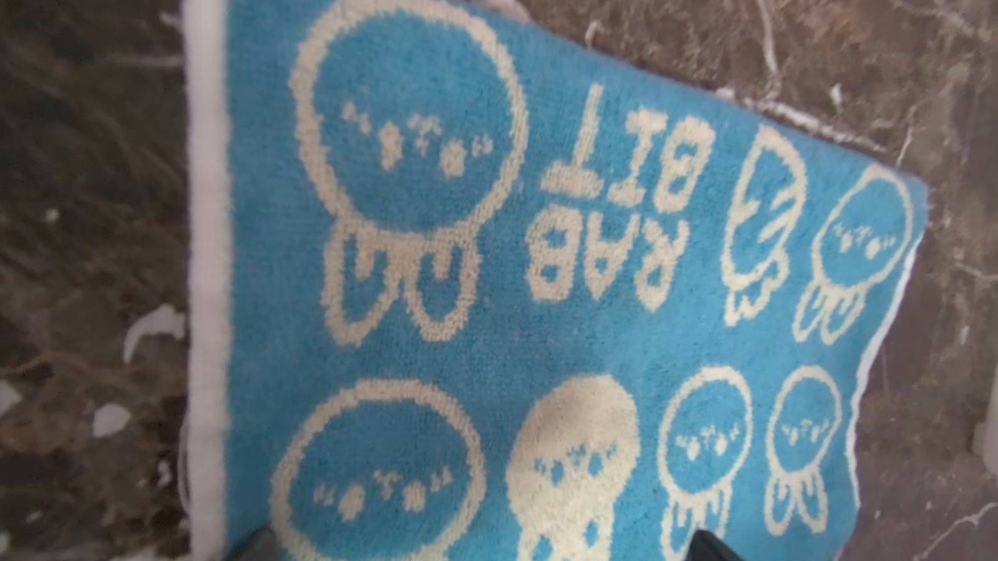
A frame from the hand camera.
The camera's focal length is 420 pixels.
Where is the blue towel located at [545, 287] relative to my fingertips, in my own frame?
Looks like 20 mm right, 41 mm up and 47 mm forward.
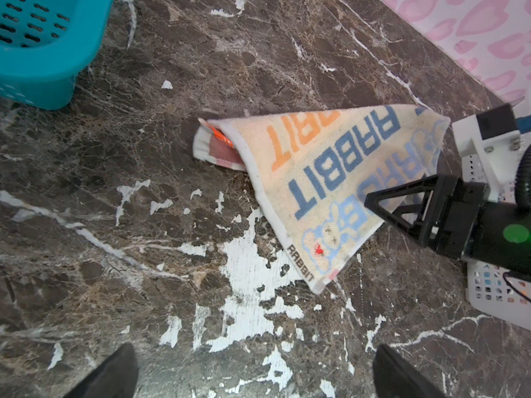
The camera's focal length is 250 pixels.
Where is the teal perforated basket located at [11, 36] relative to my fingertips, in my own frame?
Looks like 181 mm left, 120 mm up and 168 mm forward.
